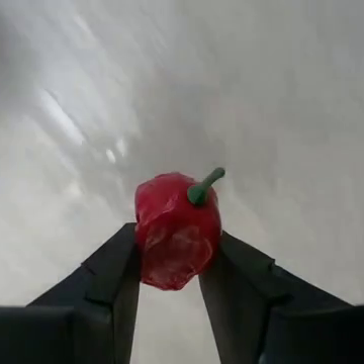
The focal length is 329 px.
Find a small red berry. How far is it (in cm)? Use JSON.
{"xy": [176, 230], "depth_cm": 8.7}
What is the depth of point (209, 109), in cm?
15.8
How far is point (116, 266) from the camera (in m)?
0.074
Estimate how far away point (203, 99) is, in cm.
15.7
